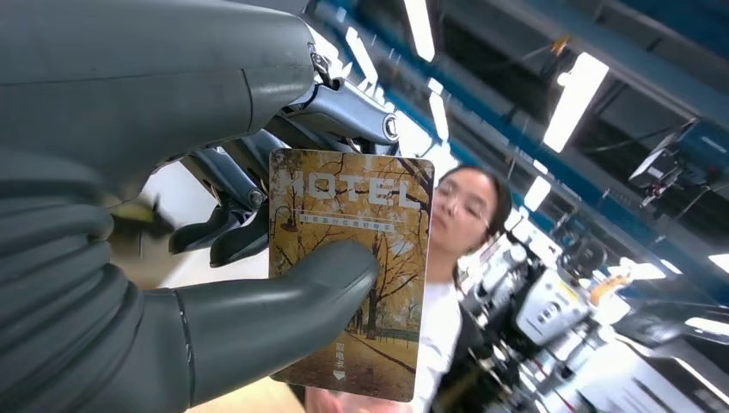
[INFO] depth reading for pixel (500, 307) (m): 2.21
